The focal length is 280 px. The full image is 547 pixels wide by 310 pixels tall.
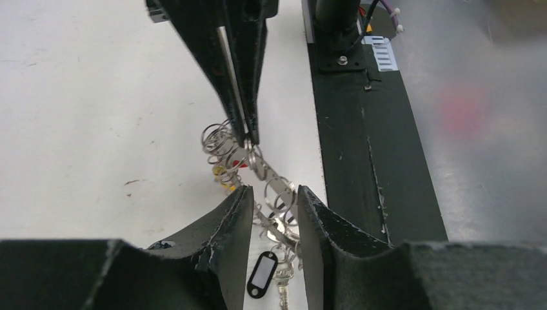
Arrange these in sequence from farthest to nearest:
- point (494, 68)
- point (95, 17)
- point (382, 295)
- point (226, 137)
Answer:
1. point (95, 17)
2. point (494, 68)
3. point (226, 137)
4. point (382, 295)

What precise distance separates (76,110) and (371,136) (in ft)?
1.290

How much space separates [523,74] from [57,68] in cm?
67.6

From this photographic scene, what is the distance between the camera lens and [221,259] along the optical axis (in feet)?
0.231

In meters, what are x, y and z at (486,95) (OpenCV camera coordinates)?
(0.295, -0.088, 0.390)

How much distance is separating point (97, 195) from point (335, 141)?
29.5cm

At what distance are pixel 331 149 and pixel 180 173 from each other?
0.621ft

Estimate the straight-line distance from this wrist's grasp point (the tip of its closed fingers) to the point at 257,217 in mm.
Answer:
169

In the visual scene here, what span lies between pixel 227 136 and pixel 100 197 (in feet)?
0.744

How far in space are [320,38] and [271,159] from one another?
210 millimetres

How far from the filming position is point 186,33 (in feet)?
0.408

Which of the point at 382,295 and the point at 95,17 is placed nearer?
the point at 382,295

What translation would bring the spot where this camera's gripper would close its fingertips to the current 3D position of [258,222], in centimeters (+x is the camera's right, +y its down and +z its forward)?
(-1.9, 5.3, 16.3)

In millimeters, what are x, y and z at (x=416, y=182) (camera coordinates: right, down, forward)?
(168, 30, 336)

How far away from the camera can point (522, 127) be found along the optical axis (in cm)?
36.8

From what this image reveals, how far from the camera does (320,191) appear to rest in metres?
0.330

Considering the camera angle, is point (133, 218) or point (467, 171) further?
point (467, 171)

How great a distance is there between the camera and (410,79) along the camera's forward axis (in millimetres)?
401

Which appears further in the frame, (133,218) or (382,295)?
(133,218)

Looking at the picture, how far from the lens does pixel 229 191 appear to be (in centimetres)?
32.4

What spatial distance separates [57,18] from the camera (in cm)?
43.8

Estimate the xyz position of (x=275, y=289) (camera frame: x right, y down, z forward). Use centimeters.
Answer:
(-0.2, 13.5, 28.7)

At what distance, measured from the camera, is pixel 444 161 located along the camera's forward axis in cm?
34.8

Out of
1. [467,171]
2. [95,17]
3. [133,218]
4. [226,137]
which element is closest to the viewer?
[226,137]

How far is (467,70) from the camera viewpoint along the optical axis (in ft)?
1.337

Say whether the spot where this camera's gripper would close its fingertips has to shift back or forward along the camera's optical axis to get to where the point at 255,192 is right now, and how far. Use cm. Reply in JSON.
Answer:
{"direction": "forward", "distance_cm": 17.7}

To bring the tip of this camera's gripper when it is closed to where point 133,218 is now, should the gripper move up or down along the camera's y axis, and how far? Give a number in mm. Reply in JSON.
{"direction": "down", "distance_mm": 51}
